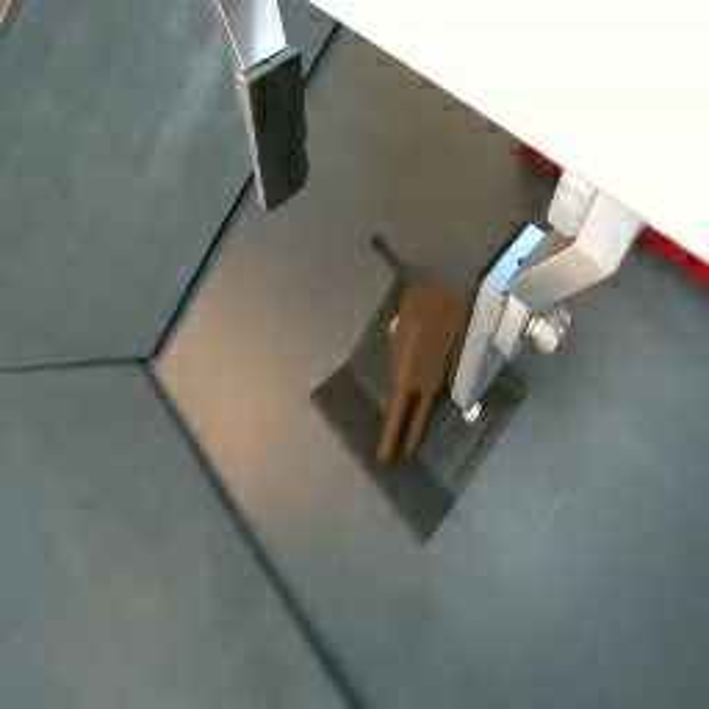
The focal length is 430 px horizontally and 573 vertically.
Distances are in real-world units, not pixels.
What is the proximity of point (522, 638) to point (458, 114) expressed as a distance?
0.991 feet

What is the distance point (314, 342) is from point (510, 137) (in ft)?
0.663

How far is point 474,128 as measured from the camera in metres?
0.344

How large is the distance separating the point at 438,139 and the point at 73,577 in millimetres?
400

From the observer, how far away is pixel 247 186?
1.389 ft

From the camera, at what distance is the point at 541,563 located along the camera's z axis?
0.987 feet

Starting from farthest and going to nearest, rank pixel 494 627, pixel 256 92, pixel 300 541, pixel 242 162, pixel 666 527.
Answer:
pixel 242 162, pixel 300 541, pixel 494 627, pixel 666 527, pixel 256 92

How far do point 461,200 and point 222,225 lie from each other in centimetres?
23.2

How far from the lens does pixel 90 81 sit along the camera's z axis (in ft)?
1.209

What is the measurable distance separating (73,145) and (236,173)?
0.141m

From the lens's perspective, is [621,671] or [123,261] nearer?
[621,671]

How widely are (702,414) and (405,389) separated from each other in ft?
0.623

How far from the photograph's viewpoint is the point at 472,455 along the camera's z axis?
318mm

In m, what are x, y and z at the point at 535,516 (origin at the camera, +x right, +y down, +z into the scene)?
(0.134, 0.086, 0.305)

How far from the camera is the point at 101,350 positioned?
1.428ft

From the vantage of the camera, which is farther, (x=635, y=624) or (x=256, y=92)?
(x=635, y=624)

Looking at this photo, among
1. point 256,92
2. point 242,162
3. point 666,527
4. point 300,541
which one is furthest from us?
point 242,162

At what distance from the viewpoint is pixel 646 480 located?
281 millimetres

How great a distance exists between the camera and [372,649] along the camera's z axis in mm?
341

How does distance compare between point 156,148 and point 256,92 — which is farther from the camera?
point 156,148

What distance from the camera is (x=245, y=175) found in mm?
415

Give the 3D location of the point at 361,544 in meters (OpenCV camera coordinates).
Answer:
(0.012, 0.116, 0.352)

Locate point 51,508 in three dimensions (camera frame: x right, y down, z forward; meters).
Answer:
(-0.253, 0.099, 0.367)
